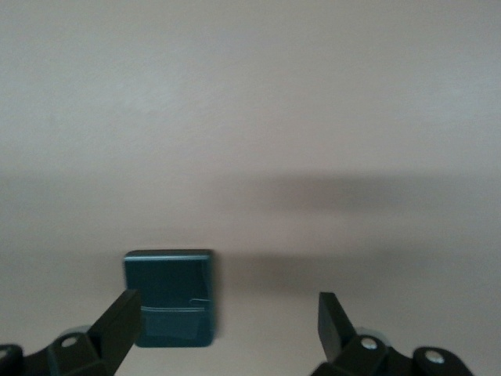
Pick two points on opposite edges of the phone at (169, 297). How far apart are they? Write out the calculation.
Real span ≈ 8.6 cm
Edge pixels: (168, 250), (172, 347)
Span in the image = √((172 − 168)² + (347 − 250)²) = 97 px
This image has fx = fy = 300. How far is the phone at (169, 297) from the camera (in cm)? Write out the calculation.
Distance = focal length × real span ÷ span in the image = 300 × 8.6 ÷ 97 = 26.6 cm
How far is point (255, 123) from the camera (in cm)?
24.4
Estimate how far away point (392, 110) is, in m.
0.239
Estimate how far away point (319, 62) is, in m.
0.235
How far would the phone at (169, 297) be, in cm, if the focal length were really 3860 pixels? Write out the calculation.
Distance = focal length × real span ÷ span in the image = 3860 × 8.6 ÷ 97 = 342.2 cm
